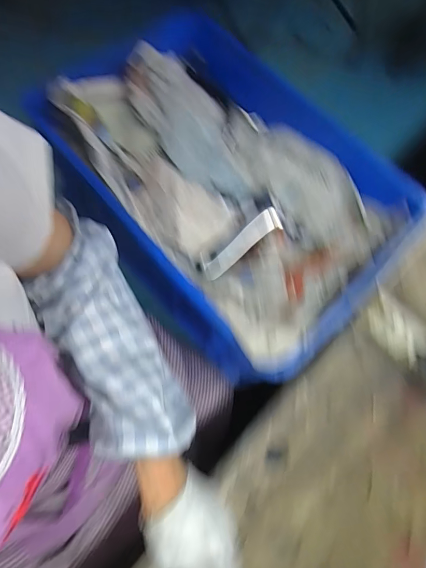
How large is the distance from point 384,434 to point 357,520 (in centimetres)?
9.7

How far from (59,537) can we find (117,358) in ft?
0.981

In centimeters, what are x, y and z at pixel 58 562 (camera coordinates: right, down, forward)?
(-20.0, 35.9, 46.2)

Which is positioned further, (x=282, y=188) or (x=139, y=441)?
(x=282, y=188)

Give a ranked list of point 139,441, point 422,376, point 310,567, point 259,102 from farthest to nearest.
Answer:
point 259,102 → point 422,376 → point 310,567 → point 139,441

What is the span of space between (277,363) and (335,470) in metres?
0.138

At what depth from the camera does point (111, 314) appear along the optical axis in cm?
33.3

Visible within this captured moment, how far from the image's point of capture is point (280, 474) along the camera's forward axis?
15.85 inches

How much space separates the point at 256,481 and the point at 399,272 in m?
0.329

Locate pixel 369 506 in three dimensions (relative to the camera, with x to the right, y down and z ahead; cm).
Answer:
(16.9, 24.1, 40.5)

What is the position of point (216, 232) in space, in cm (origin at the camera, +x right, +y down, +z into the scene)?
(0.5, -7.6, 53.1)

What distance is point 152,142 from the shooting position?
1.849 ft

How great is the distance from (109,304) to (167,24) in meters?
0.559

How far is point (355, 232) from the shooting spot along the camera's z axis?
546 mm

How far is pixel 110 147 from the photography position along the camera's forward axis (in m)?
0.507

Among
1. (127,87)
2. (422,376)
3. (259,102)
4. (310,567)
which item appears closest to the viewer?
(310,567)

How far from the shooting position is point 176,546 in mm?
296

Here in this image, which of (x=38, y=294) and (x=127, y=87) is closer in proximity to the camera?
(x=38, y=294)

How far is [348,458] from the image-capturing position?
1.375 feet

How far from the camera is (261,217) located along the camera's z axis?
55.5cm

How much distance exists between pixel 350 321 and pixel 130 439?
0.310 metres

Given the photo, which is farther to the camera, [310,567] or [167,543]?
[310,567]

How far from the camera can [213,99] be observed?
2.041ft
